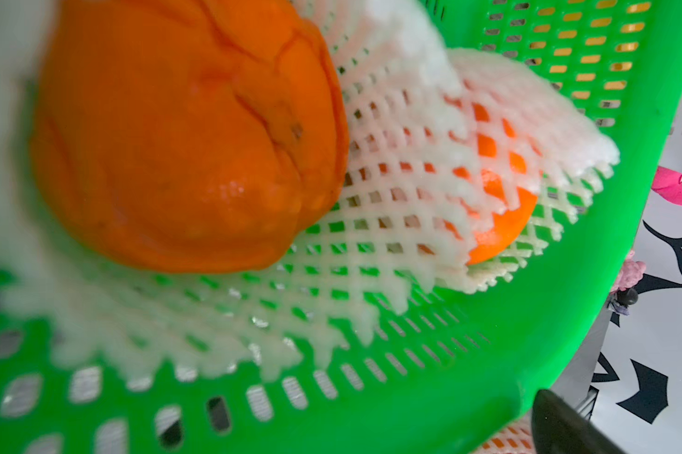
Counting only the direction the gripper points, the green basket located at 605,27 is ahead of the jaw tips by 94 mm.
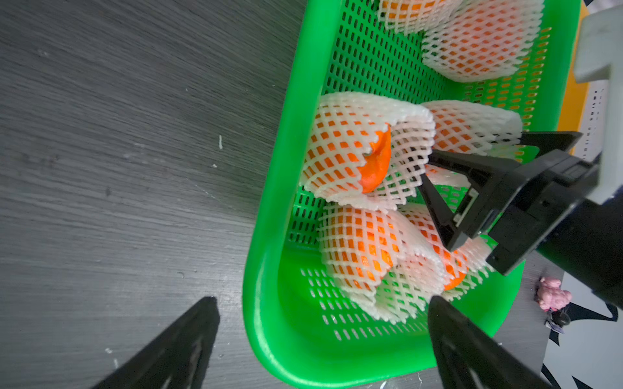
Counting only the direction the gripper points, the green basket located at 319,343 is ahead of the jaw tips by 11 mm.
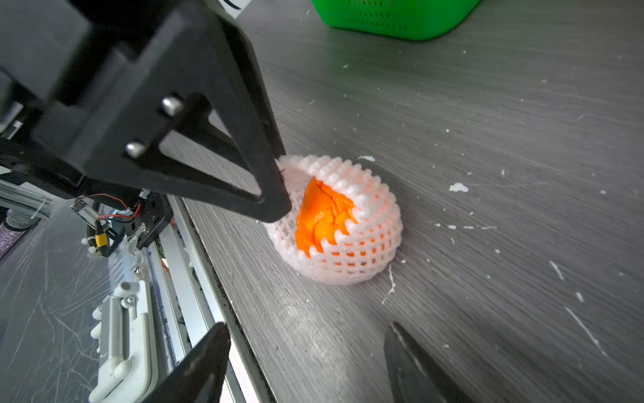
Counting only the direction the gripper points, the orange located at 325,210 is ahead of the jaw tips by 56 mm.
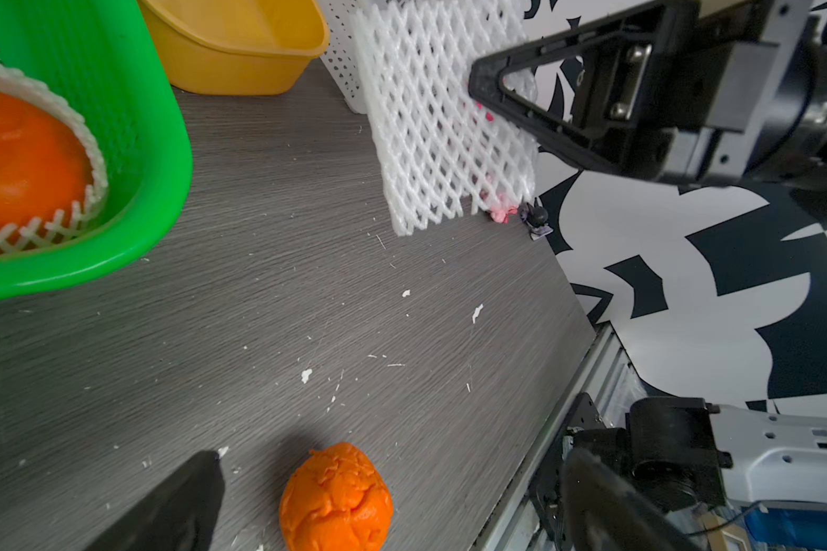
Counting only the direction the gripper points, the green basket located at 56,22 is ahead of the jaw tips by 173 mm.
